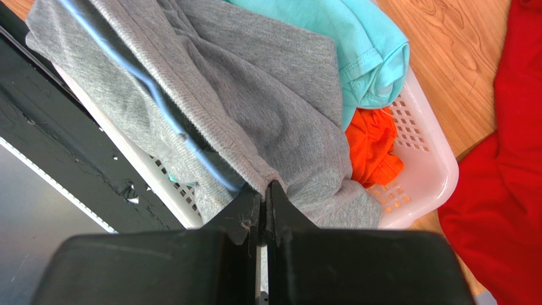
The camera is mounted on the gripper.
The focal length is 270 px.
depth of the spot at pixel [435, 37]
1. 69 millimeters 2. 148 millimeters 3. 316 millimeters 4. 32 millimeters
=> 3
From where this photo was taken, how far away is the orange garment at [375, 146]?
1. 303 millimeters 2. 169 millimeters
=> 1
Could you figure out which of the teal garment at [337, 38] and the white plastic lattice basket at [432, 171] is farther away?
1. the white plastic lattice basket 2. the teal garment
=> 1
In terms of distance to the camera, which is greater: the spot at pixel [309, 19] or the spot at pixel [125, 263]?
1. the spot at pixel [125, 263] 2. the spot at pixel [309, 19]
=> 2
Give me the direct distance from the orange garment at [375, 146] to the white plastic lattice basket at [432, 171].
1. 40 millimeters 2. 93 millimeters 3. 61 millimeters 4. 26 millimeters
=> 3
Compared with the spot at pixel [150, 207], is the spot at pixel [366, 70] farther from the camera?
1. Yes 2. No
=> 2
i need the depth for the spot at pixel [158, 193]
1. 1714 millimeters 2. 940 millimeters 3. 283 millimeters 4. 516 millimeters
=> 3
